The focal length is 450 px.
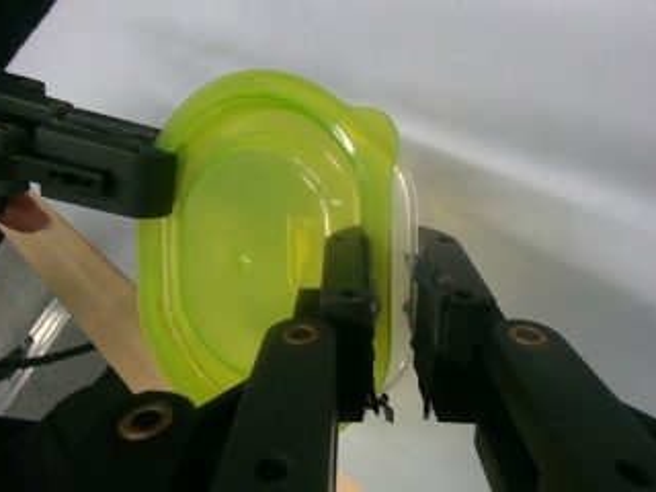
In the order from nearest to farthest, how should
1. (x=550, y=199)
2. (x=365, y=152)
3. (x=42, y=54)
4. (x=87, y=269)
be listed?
1. (x=365, y=152)
2. (x=550, y=199)
3. (x=87, y=269)
4. (x=42, y=54)

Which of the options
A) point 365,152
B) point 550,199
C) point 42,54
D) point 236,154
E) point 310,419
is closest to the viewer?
point 310,419

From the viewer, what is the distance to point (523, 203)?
0.165 m

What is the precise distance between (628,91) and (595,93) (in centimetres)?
1.1

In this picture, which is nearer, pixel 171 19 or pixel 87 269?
pixel 87 269

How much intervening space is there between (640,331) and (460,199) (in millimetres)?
76

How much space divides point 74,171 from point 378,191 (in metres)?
0.092

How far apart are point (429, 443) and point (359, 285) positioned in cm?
9.9

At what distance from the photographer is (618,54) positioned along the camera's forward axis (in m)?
0.166

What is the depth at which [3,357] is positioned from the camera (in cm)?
128.0

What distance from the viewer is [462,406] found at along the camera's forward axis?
0.253 feet

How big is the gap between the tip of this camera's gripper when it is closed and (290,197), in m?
0.040

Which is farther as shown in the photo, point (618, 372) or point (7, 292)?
point (7, 292)

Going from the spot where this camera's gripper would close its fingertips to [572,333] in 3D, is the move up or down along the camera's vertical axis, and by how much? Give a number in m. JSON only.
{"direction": "down", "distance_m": 0.020}

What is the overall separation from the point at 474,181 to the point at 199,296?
0.113 meters

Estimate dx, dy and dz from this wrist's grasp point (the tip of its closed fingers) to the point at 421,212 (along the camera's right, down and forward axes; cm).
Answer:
(2.6, -2.3, 7.1)

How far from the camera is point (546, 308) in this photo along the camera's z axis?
0.150m

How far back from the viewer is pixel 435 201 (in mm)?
181

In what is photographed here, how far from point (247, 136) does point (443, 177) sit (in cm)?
8.6

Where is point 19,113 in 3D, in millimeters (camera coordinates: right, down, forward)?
(-105, -45, 155)

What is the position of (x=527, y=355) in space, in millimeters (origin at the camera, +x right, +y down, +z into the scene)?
(30, 16, 65)

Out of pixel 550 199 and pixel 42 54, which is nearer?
pixel 550 199

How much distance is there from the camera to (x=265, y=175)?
0.137m

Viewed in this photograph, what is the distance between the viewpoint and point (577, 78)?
171mm

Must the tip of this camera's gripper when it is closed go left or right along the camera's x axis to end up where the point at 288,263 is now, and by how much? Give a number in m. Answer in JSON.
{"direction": "left", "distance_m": 0.025}

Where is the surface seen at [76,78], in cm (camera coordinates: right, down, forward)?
(-19.2, -12.8, 34.5)

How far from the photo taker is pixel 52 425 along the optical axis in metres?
0.305
